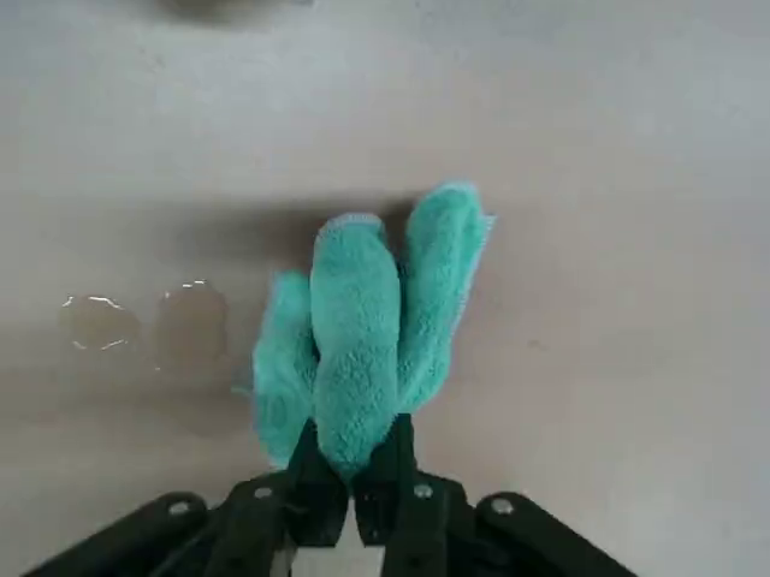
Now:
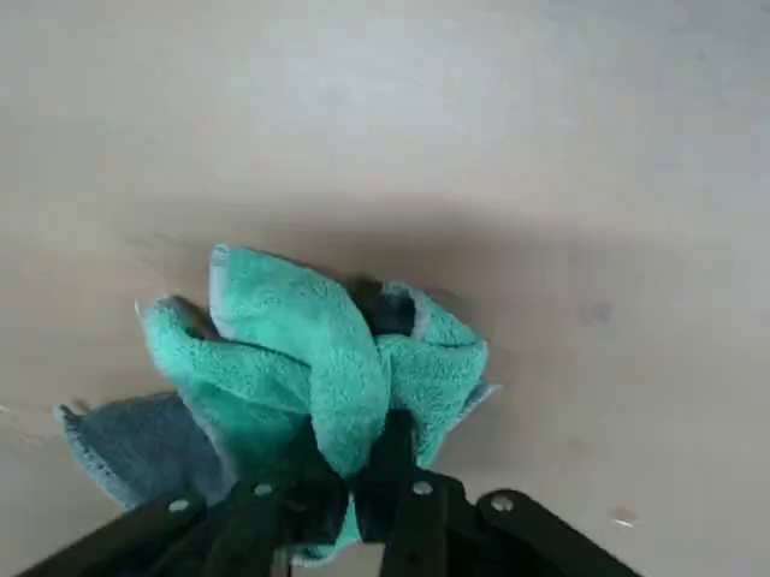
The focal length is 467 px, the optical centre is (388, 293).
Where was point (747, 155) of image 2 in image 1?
[560, 106]
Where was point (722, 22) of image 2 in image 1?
[529, 31]
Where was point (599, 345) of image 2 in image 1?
[503, 240]
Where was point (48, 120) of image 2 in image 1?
[106, 166]
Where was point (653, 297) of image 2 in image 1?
[528, 203]
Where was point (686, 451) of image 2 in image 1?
[567, 294]
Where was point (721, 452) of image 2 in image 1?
[586, 290]
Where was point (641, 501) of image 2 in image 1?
[549, 334]
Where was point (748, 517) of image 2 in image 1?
[609, 326]
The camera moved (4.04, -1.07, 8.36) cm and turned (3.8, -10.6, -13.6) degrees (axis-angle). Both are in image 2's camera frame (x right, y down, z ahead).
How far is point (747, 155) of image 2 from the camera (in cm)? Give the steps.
Same point in image 1: (560, 106)
Lens distortion: small
Corrected for the turn = (560, 106) rotated by (-3.8, 10.6, 13.6) degrees = (701, 184)
Parallax in x = 701 - 747 = -46 px
Pixels from centre = 701 - 388 = 313 px
Depth = (focal length * move right - pixels from centre * move ahead) / parallax = (467 * 4.04 - 313 * 8.36) / (-46) = (1886.68 - 2616.68) / (-46) = -730 / (-46) = 15.9 cm
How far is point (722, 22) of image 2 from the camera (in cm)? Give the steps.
Same point in image 1: (529, 31)
Lens distortion: small
Corrected for the turn = (529, 31) rotated by (-3.8, 10.6, 13.6) degrees = (682, 102)
Parallax in y = 102 - 22 = 80 px
Pixels from centre = 102 - 293 = -191 px
Depth = (focal length * move down - pixels from centre * move ahead) / parallax = (467 * (-1.07) - (-191) * 8.36) / 80 = (-499.69 - (-1596.76)) / 80 = 1097.07 / 80 = 13.7 cm
